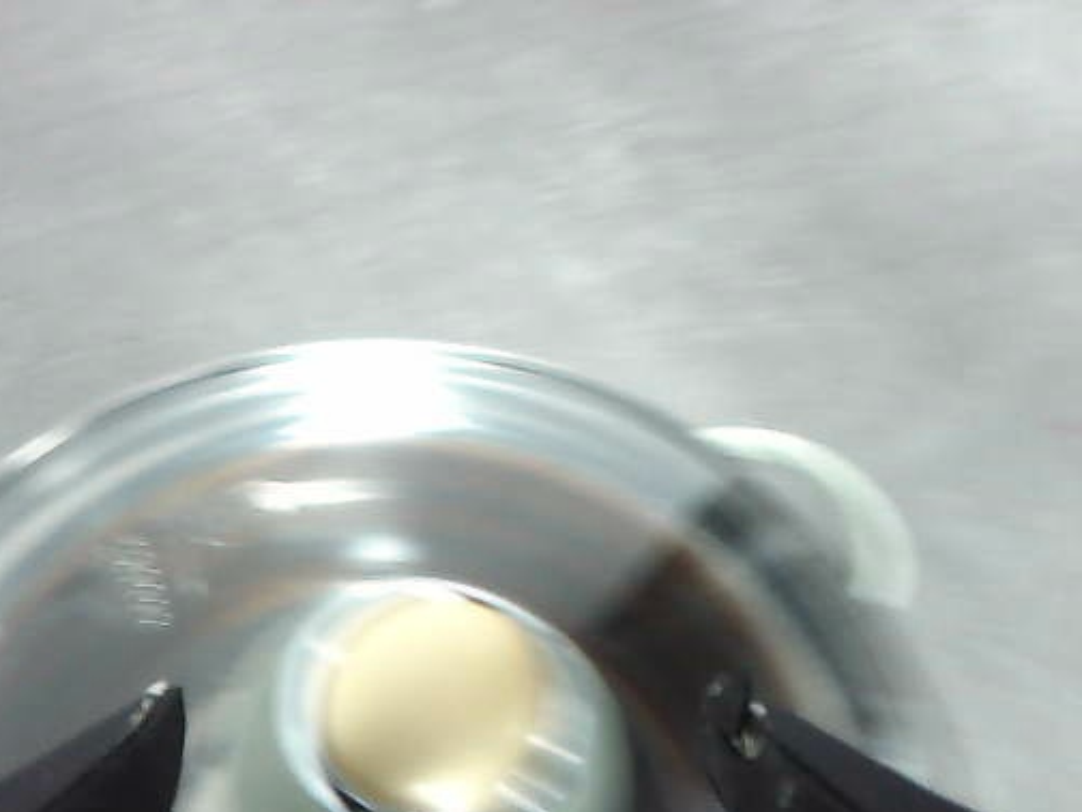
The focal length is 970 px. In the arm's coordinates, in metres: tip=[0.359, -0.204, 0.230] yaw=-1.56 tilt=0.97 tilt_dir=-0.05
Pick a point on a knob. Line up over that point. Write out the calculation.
Knob: pixel (432, 774)
Spot straight below the gripper: (435, 768)
Gap right in the image: about 0.000 m
Gap up in the image: about -0.001 m
Image right, in the arm's axes = (cos(yaw), sin(yaw)) = (cos(-1.56), sin(-1.56)) = (0.011, -1.000)
Image up, in the arm's axes = (-sin(yaw), cos(yaw)) = (1.000, 0.011)
Move = gap right * image right + gap up * image up = 0.000 * (0.011, -1.000) + (-0.001) * (1.000, 0.011) = (-0.001, 0.000) m
Target = tip + move = (0.359, -0.204) + (-0.001, 0.000) = (0.358, -0.204) m
Distance to move = sqrt((-0.001)^2 + 0.000^2) = 0.001 m
Already lined up (within 0.02 m)? 0.001 < 0.02, so yes
